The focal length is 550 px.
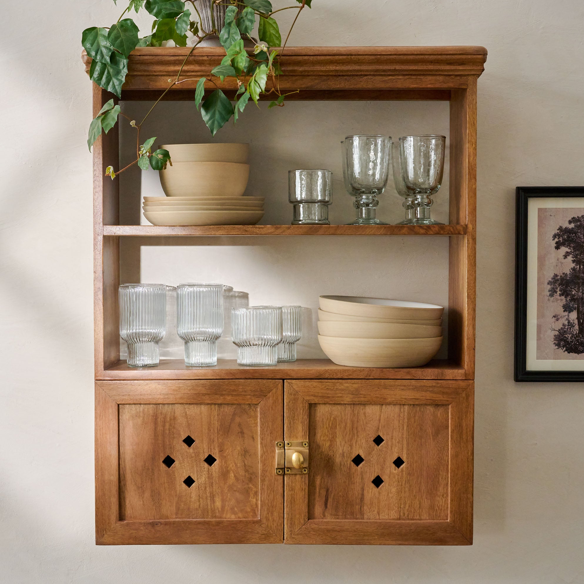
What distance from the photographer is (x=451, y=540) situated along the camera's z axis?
51.1 inches

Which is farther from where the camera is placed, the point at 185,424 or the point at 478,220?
the point at 478,220

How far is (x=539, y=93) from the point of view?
60.3 inches

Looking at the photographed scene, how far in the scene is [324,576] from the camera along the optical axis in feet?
5.10

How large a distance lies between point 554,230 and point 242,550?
1.26 meters

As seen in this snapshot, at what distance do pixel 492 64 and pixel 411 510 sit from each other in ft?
3.97

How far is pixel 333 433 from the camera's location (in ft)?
4.27

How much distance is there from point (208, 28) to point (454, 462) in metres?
1.20

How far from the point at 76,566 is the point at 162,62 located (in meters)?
1.38

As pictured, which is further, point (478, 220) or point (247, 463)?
point (478, 220)

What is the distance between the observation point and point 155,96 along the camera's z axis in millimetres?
1444

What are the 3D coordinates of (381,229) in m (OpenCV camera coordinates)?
(0.21, -0.15, 1.27)

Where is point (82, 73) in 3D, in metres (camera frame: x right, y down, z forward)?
(-0.59, -0.62, 1.55)

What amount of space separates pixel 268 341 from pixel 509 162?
2.76 ft

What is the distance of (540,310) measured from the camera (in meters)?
1.53

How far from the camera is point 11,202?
155 centimetres

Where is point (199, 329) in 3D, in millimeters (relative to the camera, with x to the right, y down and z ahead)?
(-232, 92, 1365)

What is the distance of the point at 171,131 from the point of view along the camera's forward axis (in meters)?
1.52

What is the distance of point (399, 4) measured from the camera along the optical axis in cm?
153

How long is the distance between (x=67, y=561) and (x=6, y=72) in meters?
1.41
